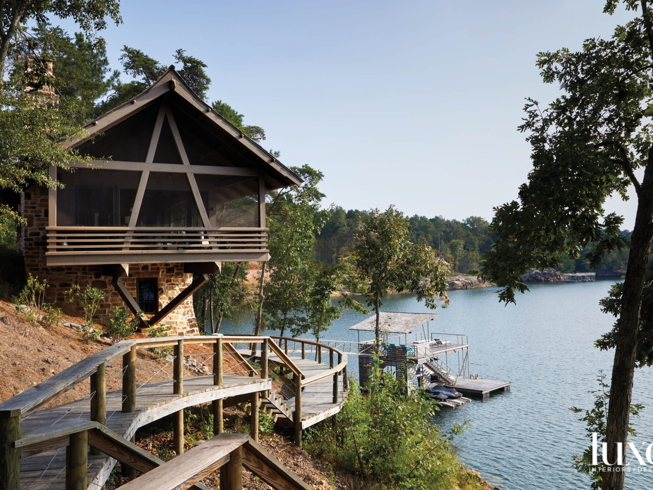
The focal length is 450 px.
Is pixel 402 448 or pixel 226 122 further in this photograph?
pixel 226 122

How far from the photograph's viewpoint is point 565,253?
12660 millimetres

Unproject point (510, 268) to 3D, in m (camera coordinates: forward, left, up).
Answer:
(10.14, -4.11, -0.52)

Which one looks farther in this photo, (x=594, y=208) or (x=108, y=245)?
(x=108, y=245)

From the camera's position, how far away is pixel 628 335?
8946mm

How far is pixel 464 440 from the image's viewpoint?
767 inches

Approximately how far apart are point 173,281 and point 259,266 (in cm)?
3057

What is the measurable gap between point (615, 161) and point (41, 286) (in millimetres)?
13178

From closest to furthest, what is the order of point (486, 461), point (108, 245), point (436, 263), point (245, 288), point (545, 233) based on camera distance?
point (545, 233) < point (108, 245) < point (486, 461) < point (436, 263) < point (245, 288)

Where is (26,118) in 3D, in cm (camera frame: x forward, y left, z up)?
(998, 670, 283)

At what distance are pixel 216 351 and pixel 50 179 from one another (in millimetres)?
6633

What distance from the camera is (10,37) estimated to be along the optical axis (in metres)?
12.2

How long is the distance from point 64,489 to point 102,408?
790 mm

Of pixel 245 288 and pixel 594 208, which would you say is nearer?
pixel 594 208

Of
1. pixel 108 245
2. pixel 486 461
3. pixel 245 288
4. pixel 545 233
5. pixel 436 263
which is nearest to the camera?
pixel 545 233

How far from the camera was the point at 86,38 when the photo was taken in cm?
1417

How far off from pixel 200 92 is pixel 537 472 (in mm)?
24832

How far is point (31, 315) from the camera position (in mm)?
9565

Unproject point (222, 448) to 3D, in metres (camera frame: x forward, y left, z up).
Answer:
(1.75, 0.40, -0.79)

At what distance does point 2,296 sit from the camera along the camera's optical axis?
1212 cm

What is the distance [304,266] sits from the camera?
80.1 ft

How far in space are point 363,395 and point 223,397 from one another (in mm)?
9313

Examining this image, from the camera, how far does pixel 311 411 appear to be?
10964 millimetres
